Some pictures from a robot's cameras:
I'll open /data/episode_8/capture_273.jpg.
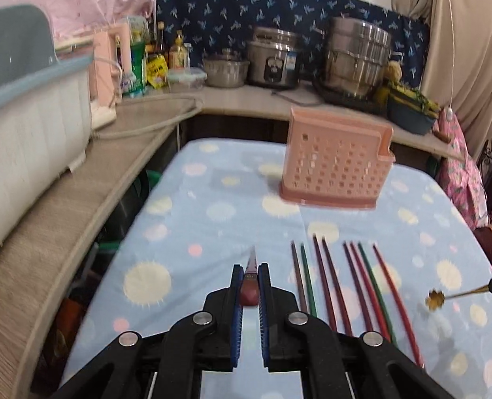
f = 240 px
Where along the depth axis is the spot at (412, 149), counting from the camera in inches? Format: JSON {"result_in": 31.5}
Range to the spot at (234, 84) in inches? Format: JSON {"result_in": 34.5}
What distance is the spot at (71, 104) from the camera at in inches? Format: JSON {"result_in": 10.1}
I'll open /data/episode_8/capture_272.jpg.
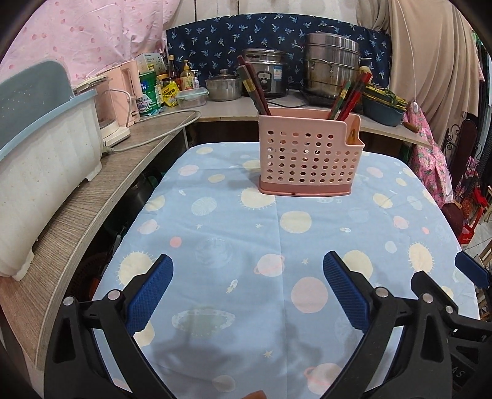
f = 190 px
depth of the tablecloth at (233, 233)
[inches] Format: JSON {"result_in": 10.9}
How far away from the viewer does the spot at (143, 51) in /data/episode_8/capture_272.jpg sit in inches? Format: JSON {"result_in": 27.9}
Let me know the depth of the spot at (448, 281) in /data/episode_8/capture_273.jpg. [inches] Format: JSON {"result_in": 10.6}
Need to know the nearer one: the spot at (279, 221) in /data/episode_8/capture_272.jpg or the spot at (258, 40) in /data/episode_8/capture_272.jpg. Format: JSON {"result": "spot at (279, 221) in /data/episode_8/capture_272.jpg"}
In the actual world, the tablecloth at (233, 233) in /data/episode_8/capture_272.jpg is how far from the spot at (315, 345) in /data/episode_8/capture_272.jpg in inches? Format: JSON {"result_in": 7.6}
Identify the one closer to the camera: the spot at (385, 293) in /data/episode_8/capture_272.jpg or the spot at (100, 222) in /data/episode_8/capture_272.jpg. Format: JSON {"result": "spot at (385, 293) in /data/episode_8/capture_272.jpg"}
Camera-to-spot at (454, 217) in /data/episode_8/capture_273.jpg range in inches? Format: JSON {"result_in": 15.8}
